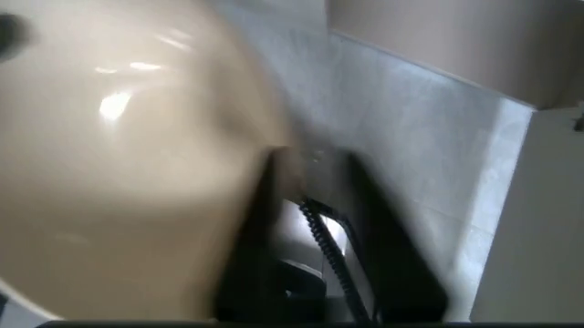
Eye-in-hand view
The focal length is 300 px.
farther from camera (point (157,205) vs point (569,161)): point (569,161)
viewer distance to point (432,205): 674 mm
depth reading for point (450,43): 484 mm
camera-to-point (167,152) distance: 156 mm
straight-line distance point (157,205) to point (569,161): 502 mm
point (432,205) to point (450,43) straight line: 354 mm
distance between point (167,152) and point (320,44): 577 mm
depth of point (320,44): 655 mm
